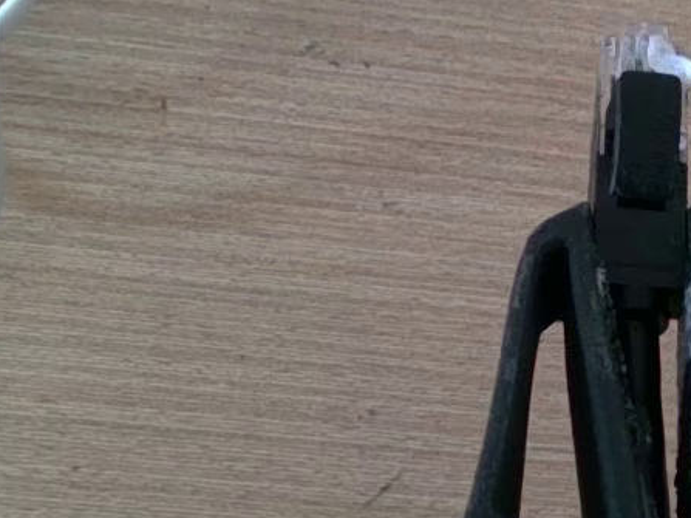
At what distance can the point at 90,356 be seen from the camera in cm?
16.8

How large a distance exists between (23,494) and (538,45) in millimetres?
112

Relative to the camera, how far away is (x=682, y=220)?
104 mm

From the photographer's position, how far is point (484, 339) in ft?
0.532

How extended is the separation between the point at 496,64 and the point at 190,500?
8.9 cm

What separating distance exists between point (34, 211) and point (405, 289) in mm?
62

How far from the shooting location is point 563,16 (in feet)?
0.597

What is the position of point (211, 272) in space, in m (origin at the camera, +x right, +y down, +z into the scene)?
(-0.021, 0.002, 0.171)

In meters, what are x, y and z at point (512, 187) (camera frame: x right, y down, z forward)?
(0.029, -0.012, 0.171)

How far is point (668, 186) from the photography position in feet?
0.343

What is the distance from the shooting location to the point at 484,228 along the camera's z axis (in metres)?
0.169

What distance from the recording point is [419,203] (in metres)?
0.172

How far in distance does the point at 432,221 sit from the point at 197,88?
0.154ft

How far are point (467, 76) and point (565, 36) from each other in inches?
0.78

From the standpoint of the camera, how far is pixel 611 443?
0.288 feet

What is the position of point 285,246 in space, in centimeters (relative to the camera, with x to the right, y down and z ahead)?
(-0.9, -0.2, 17.1)

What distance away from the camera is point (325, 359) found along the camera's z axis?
164 millimetres
